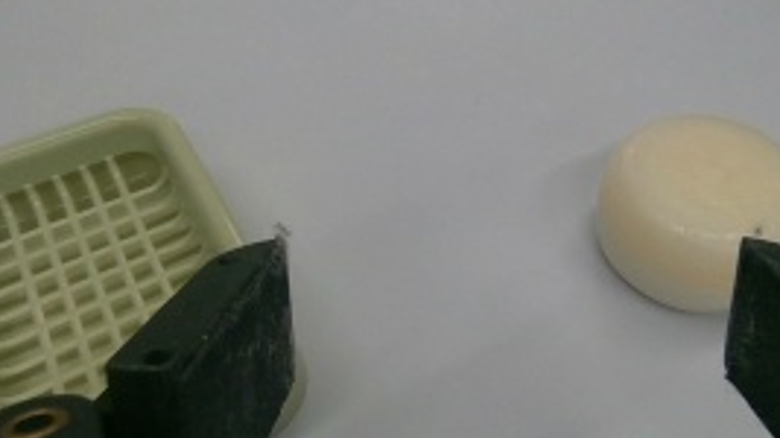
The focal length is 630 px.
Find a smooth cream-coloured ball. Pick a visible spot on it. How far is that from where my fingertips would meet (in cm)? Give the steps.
Where the fingertips would meet: pixel (501, 278), depth ≈ 11.2 cm
Smooth cream-coloured ball: pixel (705, 188), depth ≈ 19.2 cm
Forward = object depth − fingertip depth = 19.2 − 11.2 = 8.0 cm
Right of the fingertips ≈ 7.0 cm
Down from the fingertips ≈ -2.3 cm
Straight-line distance = √(forward² + right² + down²) = √(8.0² + 7.0² + (-2.3)²) = 10.9 cm
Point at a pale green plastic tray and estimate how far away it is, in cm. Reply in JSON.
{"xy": [59, 232], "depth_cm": 20.4}
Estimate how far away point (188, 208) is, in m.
0.199
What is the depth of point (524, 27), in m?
0.312
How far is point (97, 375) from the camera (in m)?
0.171
